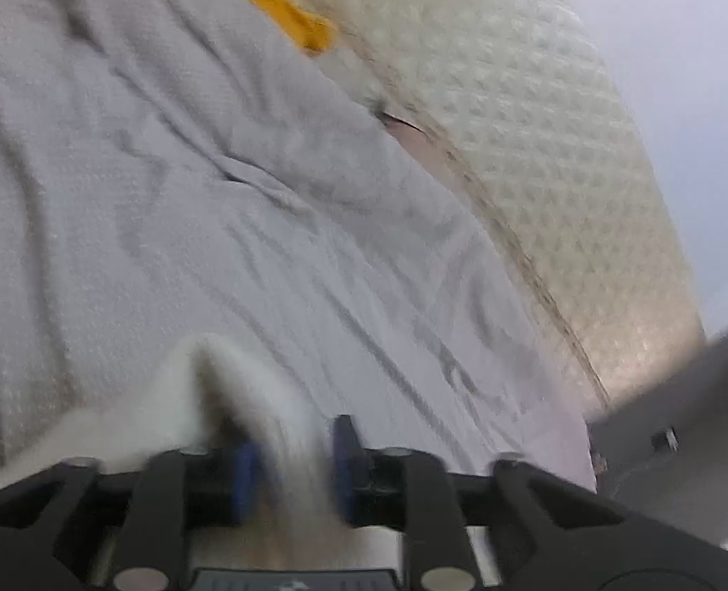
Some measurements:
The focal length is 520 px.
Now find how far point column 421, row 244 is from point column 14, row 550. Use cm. 62.7
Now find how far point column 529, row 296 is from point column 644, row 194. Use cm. 34.2
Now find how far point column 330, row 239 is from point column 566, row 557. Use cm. 50.4
